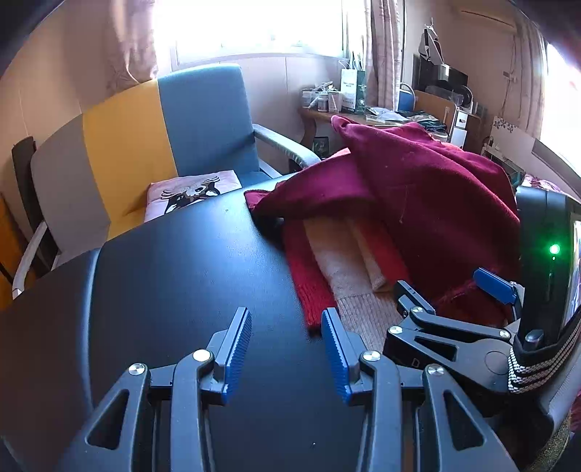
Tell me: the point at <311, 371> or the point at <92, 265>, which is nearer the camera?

the point at <311, 371>

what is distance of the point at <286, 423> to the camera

18.2 cm.

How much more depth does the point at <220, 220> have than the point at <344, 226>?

Around 12.5 cm, I think.

